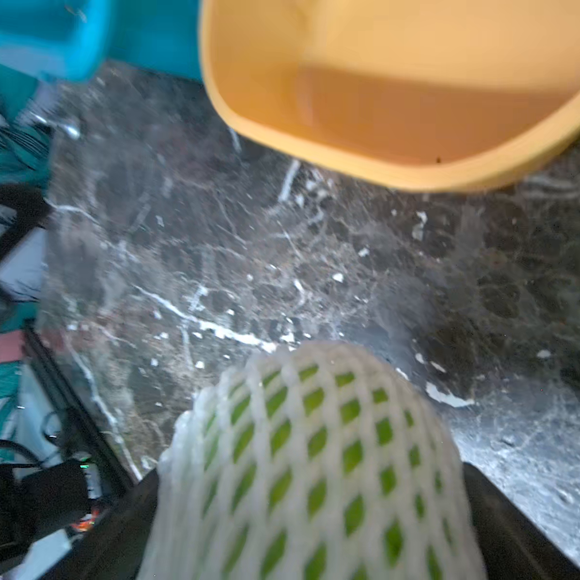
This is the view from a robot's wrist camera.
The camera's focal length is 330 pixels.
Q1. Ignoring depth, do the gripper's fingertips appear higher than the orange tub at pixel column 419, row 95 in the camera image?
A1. No.

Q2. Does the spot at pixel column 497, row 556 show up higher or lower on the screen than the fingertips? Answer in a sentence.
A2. In the image, the spot at pixel column 497, row 556 appears lower than the fingertips.

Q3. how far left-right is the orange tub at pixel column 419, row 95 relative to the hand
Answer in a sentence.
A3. Lining my fingers up with the orange tub at pixel column 419, row 95 takes a sideways move of 5.1 cm right.

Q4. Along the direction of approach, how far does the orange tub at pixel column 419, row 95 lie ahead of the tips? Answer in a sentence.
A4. To be level with the orange tub at pixel column 419, row 95, the gripper must still advance 11.3 cm.

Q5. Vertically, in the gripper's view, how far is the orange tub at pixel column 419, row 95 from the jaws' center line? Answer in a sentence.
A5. Looking through the wrist camera, the vertical separation between the gripper's forward line and the orange tub at pixel column 419, row 95 is 9.9 cm up.

